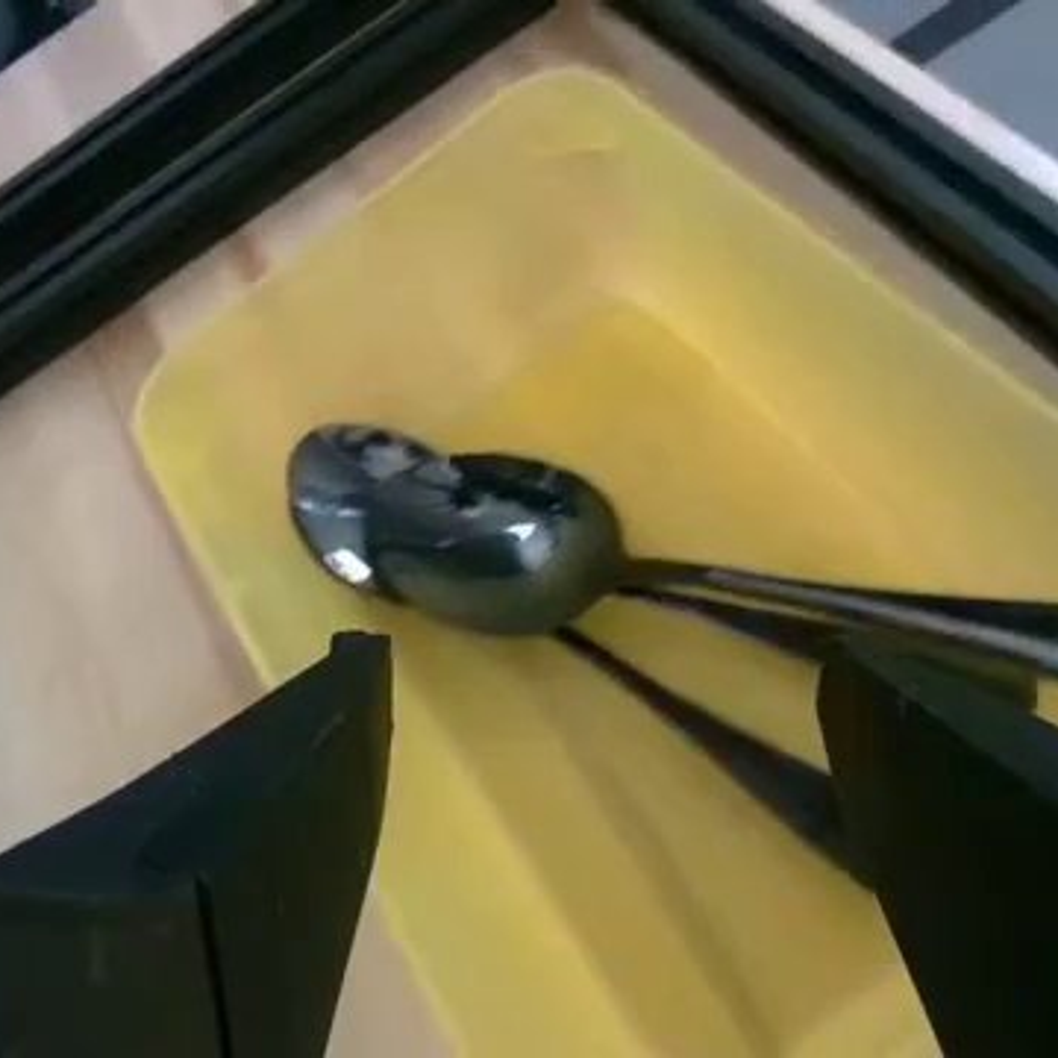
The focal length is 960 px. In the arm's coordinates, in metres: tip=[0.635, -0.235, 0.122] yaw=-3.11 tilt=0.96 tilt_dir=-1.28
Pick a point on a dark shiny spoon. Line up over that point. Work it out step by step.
Dark shiny spoon: pixel (486, 548)
Going straight down, the gripper lands at: (761, 864)
Error right in the picture ≈ -0.046 m
Error up in the picture ≈ 0.062 m
Picture right, in the arm's axes = (cos(yaw), sin(yaw)) = (cos(-3.11), sin(-3.11)) = (-1.000, -0.032)
Picture up, in the arm's axes = (-sin(yaw), cos(yaw)) = (0.032, -1.000)
Move = error right × picture right + error up × picture up = -0.046 × (-1.000, -0.032) + 0.062 × (0.032, -1.000) = (0.048, -0.061) m
Goal = tip + move = (0.635, -0.235) + (0.048, -0.061) = (0.683, -0.296) m
Length of the move = √(0.048² + (-0.061)²) = 0.078 m
Lined up before the move (within 0.02 m)? 0.078 ≥ 0.02, so no
